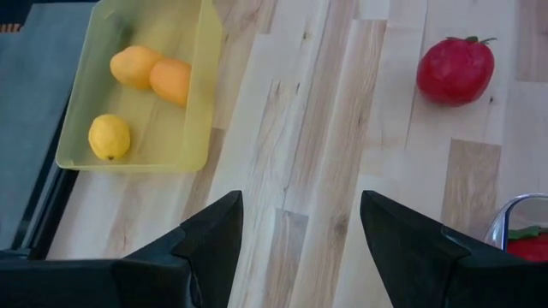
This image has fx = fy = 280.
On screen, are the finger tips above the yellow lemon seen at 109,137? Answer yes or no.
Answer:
No
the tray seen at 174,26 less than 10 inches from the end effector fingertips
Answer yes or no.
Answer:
No
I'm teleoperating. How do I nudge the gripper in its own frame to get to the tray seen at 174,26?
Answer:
Left: 7 inches, up: 4 inches and forward: 15 inches
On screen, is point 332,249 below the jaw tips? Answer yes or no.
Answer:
Yes
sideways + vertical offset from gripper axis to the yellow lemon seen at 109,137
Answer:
Left: 9 inches and down: 2 inches
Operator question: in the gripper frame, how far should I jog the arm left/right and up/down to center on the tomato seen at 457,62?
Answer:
Right: 6 inches and up: 2 inches
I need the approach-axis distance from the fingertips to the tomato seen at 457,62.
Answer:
About 7 inches
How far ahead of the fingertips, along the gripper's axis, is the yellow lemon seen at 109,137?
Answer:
About 10 inches
